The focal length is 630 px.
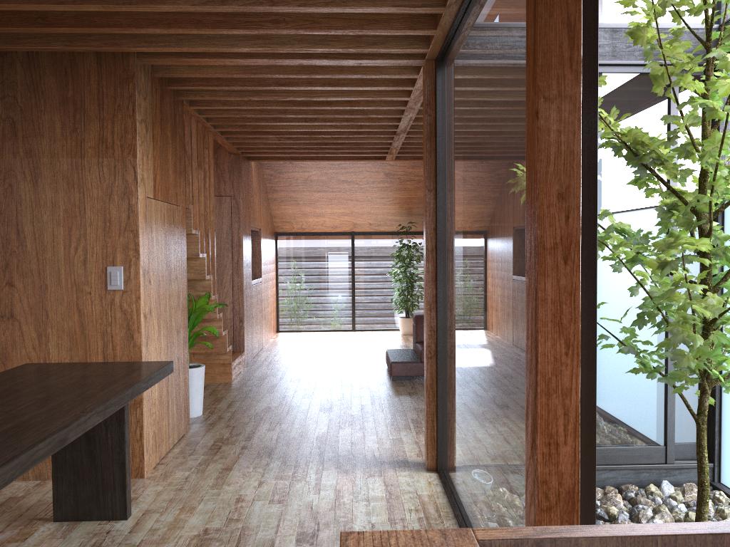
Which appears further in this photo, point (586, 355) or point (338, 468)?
point (338, 468)

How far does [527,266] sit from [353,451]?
8.83 ft

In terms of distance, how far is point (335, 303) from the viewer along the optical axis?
32.4 feet

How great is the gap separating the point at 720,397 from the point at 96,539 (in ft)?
10.9

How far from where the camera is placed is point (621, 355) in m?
3.61

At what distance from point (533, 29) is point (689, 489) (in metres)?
3.05

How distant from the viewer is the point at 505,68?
2.05m

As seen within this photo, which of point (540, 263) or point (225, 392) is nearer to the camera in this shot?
point (540, 263)

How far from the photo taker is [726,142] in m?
2.32

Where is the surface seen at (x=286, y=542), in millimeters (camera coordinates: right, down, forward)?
(-378, 1135, 2702)

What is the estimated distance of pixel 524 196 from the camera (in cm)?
184

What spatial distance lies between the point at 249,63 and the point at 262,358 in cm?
450

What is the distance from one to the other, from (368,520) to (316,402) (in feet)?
7.66

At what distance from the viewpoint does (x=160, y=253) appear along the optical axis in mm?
3815

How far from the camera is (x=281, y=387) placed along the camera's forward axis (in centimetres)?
580

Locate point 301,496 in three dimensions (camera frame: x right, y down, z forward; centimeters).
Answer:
(-38, 111, 320)

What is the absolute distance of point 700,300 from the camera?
2.29 meters

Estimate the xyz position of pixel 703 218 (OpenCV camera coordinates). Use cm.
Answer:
(133, -24, 257)

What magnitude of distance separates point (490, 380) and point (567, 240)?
3.21 ft

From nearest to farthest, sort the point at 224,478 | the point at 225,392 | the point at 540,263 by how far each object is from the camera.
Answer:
the point at 540,263, the point at 224,478, the point at 225,392

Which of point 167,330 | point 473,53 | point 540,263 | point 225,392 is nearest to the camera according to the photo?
point 540,263

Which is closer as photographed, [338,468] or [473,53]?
[473,53]

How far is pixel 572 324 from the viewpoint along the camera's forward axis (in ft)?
4.74
